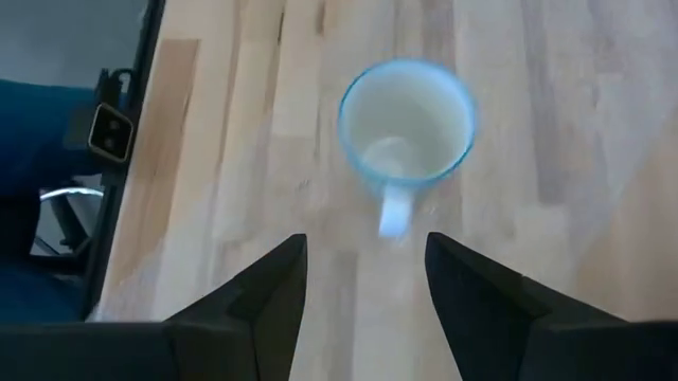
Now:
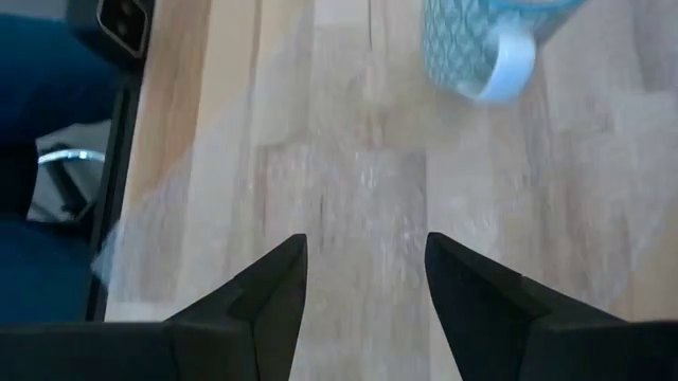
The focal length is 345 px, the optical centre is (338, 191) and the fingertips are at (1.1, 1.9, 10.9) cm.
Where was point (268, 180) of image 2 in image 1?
[224, 273]
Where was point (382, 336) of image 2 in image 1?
out of view
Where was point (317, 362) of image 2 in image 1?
out of view
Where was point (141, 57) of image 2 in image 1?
[126, 160]
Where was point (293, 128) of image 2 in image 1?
[249, 228]
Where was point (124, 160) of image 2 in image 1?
[107, 247]
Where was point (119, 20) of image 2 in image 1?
[107, 137]
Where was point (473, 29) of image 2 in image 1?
[373, 180]
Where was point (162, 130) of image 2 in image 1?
[140, 222]
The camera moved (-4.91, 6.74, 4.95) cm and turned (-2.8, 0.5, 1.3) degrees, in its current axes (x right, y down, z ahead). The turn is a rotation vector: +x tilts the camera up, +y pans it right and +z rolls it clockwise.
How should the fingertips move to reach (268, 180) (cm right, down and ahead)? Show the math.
Same point in image 1: (224, 273)
Lens distortion: small
Without the rotation = (224, 273) rotated by (2.8, -0.5, -1.3) degrees = (224, 258)
Disparity in y = 258 − 180 = 78 px
Pixels from centre = 258 − 191 = 67 px
Depth = (focal length × move down − pixels from centre × move ahead) ÷ disparity = (345 × 6.74 − 67 × 4.95) ÷ 78 = (2325.3 − 331.65) ÷ 78 = 1993.65 ÷ 78 = 25.6 cm
Right of the camera = (x − centre x) × depth ÷ focal length = (268 − 338) × 25.6 ÷ 345 = -5.2 cm
Down from the camera = (y − centre y) × depth ÷ focal length = (180 − 191) × 25.6 ÷ 345 = -0.8 cm
From the fingertips = (right, down, depth) − fingertips = (-5.2, -0.8, 25.6) − (1.1, 1.9, 10.9) = (-6.3, -2.7, 14.7) cm
Is that point where the fingertips would close? no
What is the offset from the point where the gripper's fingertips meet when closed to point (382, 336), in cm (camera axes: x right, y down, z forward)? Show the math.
Same point in image 1: out of view, so can't triangulate
Depth by eye ≈ 22.8 cm
Right of the camera = (x − centre x) × depth ÷ focal length = (382 − 338) × 22.8 ÷ 345 = 2.9 cm
Down from the camera = (y − centre y) × depth ÷ focal length = (336 − 191) × 22.8 ÷ 345 = 9.6 cm
From the fingertips = (right, down, depth) − fingertips = (2.9, 9.6, 22.8) − (1.1, 1.9, 10.9) = (1.8, 7.7, 11.9) cm
Is that point where the fingertips would close? no
